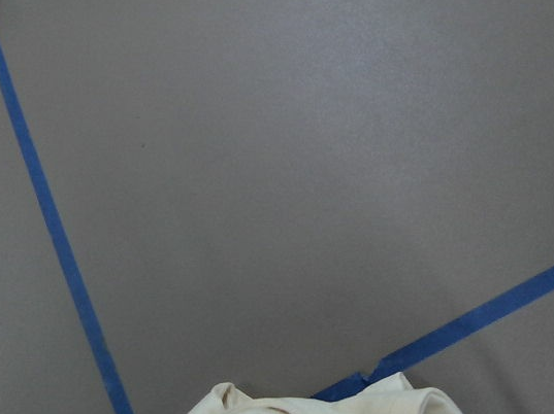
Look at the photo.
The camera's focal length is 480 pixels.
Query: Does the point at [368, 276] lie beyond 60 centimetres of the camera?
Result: no
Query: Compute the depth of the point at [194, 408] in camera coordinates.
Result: I'd say 25.4 centimetres.
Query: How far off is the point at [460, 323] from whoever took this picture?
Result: The depth is 23.8 centimetres.
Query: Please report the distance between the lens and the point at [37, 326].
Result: Roughly 29.5 centimetres.
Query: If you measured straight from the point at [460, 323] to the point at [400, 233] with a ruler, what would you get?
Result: Roughly 5.5 centimetres.
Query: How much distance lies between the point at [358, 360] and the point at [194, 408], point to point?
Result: approx 9.1 centimetres
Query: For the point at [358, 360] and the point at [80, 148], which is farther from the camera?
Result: That's the point at [80, 148].
